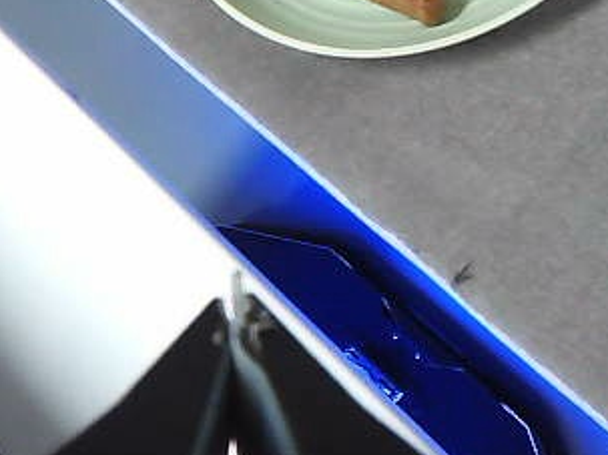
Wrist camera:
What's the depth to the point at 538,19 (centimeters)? 34.0
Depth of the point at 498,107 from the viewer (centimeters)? 33.9
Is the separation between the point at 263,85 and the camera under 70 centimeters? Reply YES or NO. YES
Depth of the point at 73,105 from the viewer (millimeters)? 397
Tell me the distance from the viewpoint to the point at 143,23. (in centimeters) 39.4
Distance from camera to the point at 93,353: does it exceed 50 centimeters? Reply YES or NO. NO
